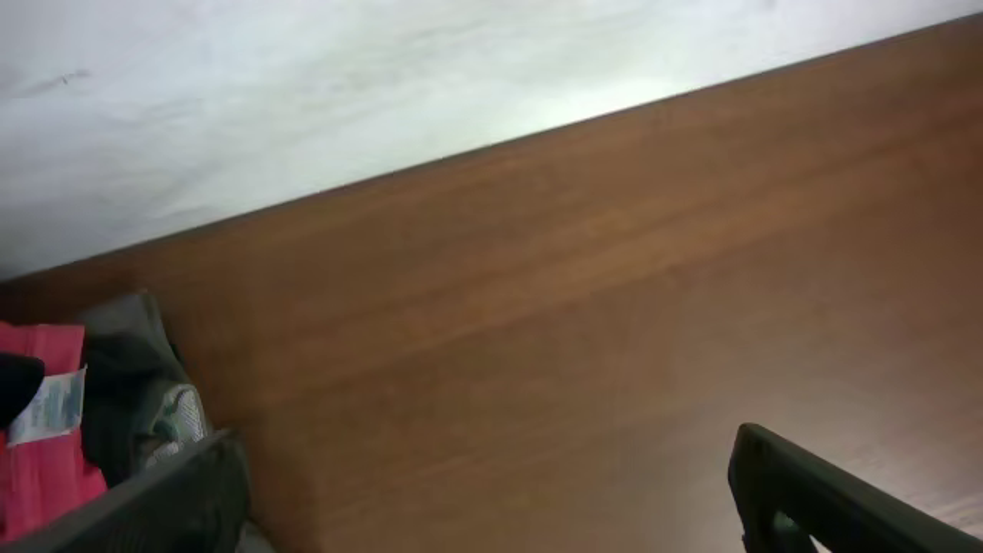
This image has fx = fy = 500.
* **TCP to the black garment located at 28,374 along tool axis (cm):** 13.5
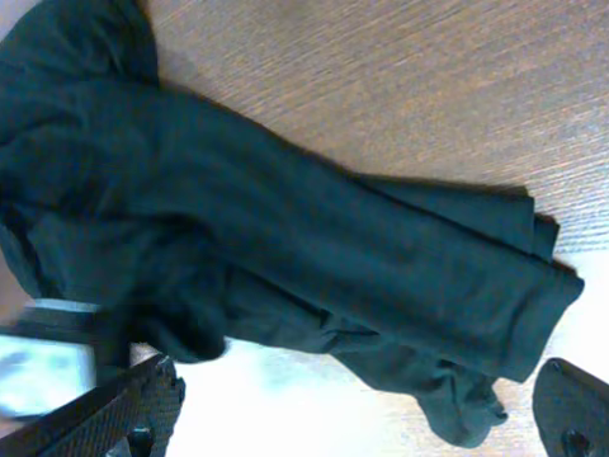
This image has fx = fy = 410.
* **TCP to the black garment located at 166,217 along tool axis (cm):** 27.0
